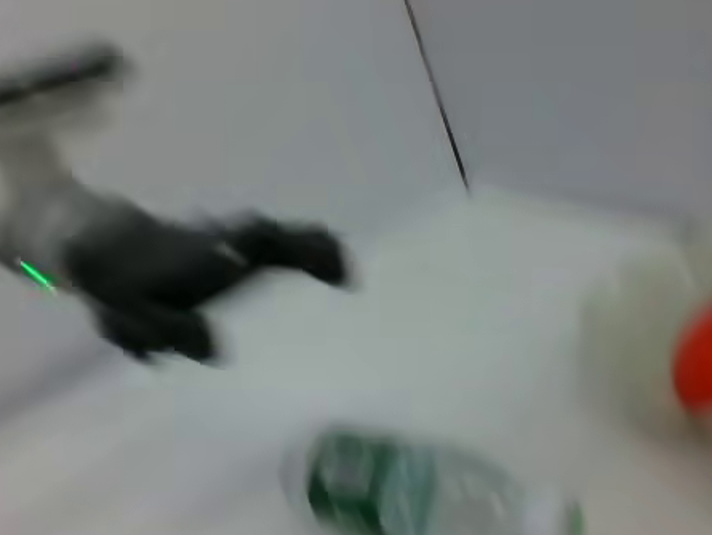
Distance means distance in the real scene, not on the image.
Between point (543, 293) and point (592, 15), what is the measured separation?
0.22 metres

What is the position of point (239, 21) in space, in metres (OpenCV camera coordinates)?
(-0.110, -0.231, 0.909)

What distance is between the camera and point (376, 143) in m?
0.99

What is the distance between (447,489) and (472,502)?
15 mm

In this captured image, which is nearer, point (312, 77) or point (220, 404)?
point (220, 404)

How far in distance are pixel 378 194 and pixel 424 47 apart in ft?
0.51

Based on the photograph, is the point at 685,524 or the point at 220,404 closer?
the point at 685,524

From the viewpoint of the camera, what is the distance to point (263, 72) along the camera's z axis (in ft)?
3.05

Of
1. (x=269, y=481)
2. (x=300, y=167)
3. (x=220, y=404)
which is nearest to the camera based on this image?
(x=269, y=481)

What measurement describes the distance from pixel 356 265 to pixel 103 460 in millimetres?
315

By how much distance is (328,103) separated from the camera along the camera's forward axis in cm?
96.3

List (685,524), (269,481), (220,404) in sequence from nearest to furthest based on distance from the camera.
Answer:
(685,524)
(269,481)
(220,404)

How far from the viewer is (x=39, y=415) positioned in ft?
2.85

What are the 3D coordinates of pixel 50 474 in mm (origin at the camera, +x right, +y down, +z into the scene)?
(-238, 162, 756)

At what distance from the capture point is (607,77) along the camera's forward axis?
76.7 centimetres

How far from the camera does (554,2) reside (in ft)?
2.55

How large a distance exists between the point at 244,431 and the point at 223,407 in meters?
0.05

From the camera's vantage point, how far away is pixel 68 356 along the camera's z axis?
36.65 inches

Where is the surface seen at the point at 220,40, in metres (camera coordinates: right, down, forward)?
(-0.127, -0.212, 0.906)

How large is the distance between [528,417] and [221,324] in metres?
0.39

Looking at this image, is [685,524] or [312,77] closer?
[685,524]

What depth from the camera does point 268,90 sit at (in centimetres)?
93.6

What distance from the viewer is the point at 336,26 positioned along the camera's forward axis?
37.20 inches
